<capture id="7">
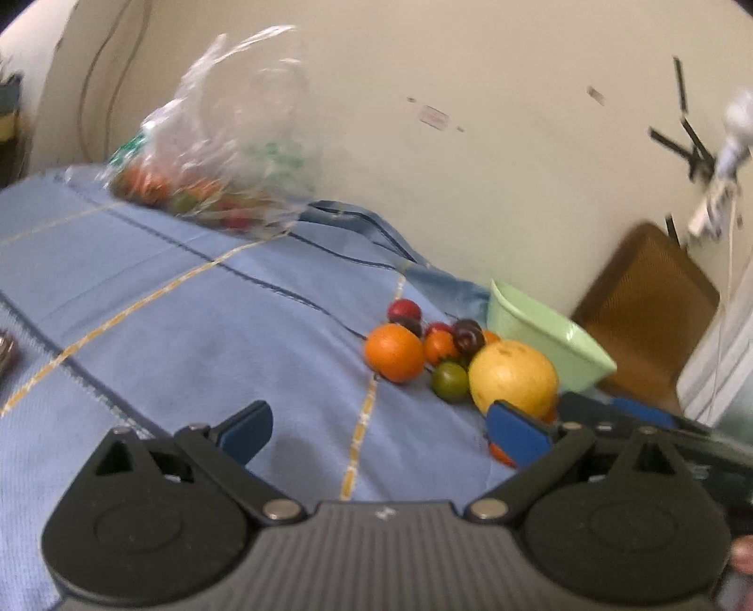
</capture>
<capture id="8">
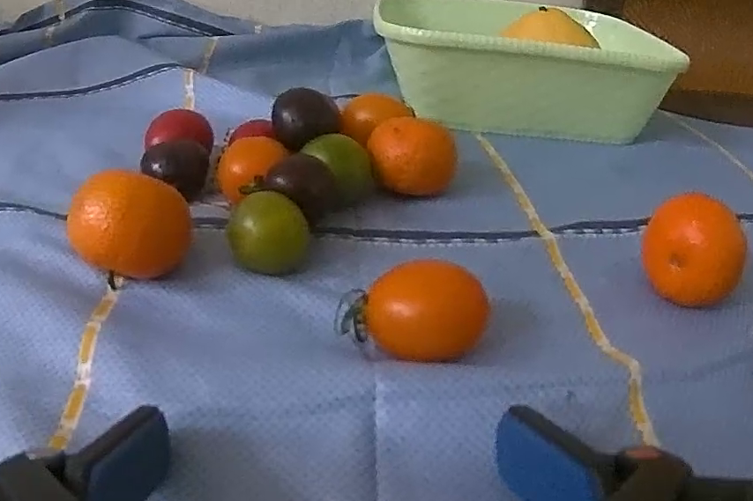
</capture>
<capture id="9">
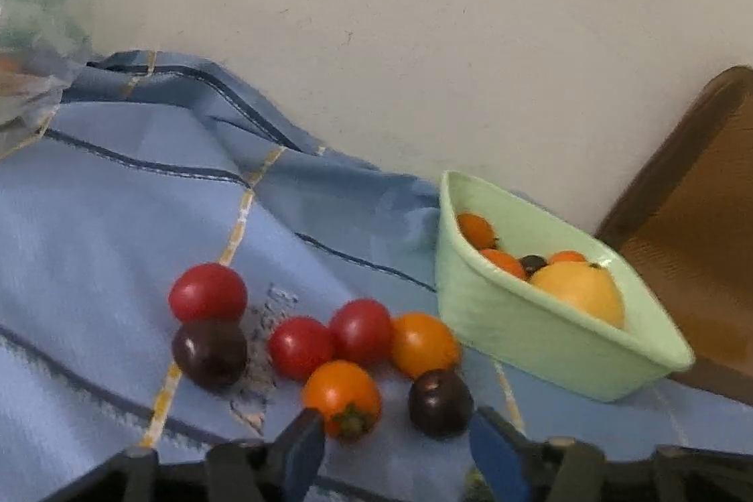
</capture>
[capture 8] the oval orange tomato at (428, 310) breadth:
3.6 cm.
